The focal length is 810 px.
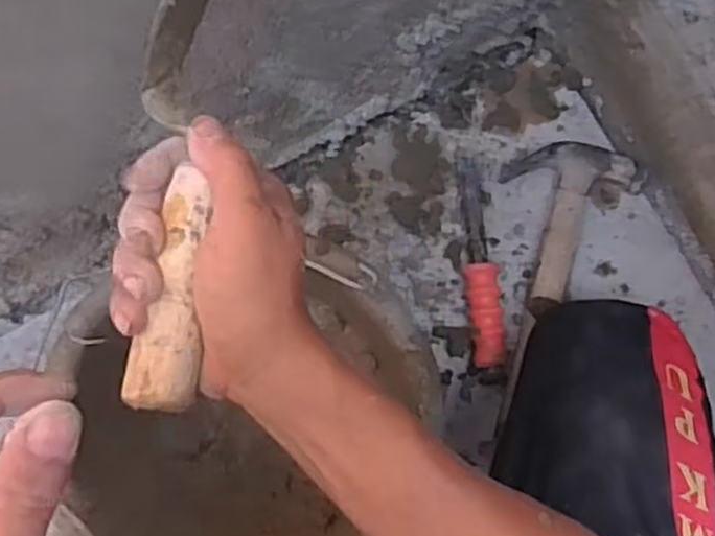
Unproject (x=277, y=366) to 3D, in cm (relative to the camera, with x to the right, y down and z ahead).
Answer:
(-3.4, 4.5, 38.1)

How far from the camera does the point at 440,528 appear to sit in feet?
1.243

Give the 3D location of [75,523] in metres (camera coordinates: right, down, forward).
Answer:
(-0.173, 0.161, 0.544)

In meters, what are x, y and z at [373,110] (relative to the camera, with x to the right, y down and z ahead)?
(0.018, -0.145, 0.752)

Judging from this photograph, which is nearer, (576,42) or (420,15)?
(420,15)

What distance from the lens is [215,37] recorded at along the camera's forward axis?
0.569 meters

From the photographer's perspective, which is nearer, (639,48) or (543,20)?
(639,48)

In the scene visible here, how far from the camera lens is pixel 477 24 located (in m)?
0.716

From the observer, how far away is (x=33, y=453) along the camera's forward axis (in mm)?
265

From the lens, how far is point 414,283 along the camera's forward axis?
2.382 ft

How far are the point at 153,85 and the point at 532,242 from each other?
1.365 ft

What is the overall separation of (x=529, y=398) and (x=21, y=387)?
361 mm

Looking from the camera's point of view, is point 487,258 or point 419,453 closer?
point 419,453

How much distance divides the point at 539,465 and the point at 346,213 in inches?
11.85

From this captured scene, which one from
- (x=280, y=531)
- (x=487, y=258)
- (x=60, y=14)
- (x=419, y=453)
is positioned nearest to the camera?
(x=419, y=453)

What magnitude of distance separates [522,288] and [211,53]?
32.7cm

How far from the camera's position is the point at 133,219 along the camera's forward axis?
0.394 m

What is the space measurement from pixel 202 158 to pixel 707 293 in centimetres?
51.0

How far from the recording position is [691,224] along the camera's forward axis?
2.316 ft

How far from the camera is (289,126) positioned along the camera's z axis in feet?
2.365

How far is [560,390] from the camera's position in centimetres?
55.1

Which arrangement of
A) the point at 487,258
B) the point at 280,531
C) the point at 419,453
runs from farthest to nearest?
the point at 487,258 → the point at 280,531 → the point at 419,453

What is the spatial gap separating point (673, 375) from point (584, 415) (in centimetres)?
9.4
